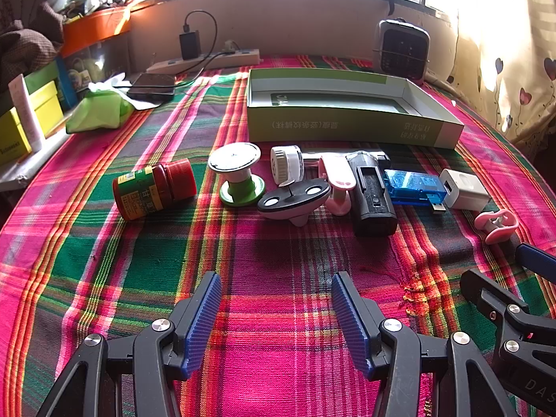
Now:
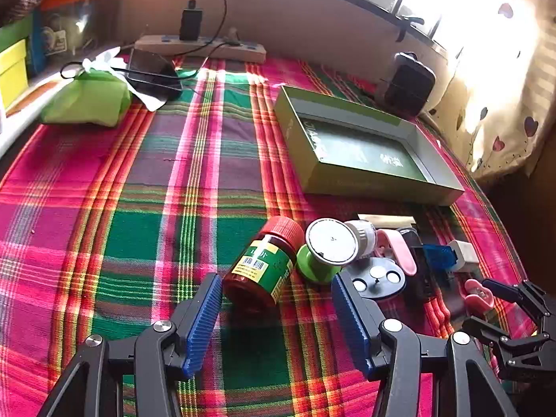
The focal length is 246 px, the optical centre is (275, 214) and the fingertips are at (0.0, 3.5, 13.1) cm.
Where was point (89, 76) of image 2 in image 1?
[94, 94]
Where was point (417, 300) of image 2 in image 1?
[372, 227]
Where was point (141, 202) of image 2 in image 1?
[120, 167]
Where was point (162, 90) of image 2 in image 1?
[157, 96]
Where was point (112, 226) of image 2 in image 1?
[97, 184]
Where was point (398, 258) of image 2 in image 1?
[328, 175]
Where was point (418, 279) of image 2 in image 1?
[363, 198]
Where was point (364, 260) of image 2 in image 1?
[292, 185]
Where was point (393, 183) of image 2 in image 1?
[349, 118]
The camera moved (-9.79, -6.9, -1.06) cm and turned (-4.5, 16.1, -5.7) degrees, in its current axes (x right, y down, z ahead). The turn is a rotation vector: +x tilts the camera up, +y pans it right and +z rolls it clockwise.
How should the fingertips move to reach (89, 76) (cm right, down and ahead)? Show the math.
Same point in image 1: (94, 94)
Lens distortion: too large to triangulate
Depth ≈ 15.0 cm
Right of the camera ≈ -17.1 cm
Down from the camera ≈ -12.7 cm
From the fingertips = (right, down, depth) - fingertips = (-17.1, -12.7, 15.0) - (0.0, 3.5, 13.1) = (-17.1, -16.2, 1.9) cm
Would the fingertips close on that exact spot? no
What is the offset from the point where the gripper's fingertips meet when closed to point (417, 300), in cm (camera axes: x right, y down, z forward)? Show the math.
Same point in image 1: (372, 227)
Lens distortion: too large to triangulate
Depth ≈ 15.7 cm
Right of the camera ≈ 10.9 cm
Down from the camera ≈ 6.6 cm
From the fingertips = (right, down, depth) - fingertips = (10.9, 6.6, 15.7) - (0.0, 3.5, 13.1) = (10.9, 3.1, 2.6) cm
Would the fingertips close on that exact spot? no
